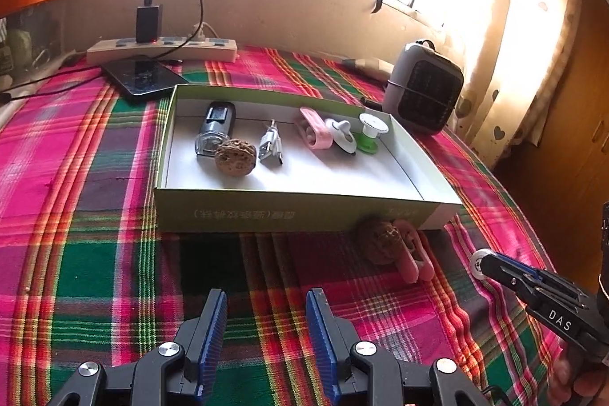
**With pixel rows counted downward from the top edge, which has the smaller row number, the USB plug located at x=270, y=145 or the phone located at x=144, y=78?**
The phone

**Suppose a calibration error shifted a marker from the green-and-white spool located at x=373, y=133 to the walnut located at x=235, y=156. In which direction is the shift, left or right?**
Left

**Which direction, left or right, must x grow across the image so that the phone located at x=144, y=78 gets a smaller x than the green-and-white spool located at x=373, y=133?**
Right

**If this camera image were flipped horizontally once, which side of the phone located at x=144, y=78 would the pink clip located at x=313, y=128 be on: right or left?**
Left

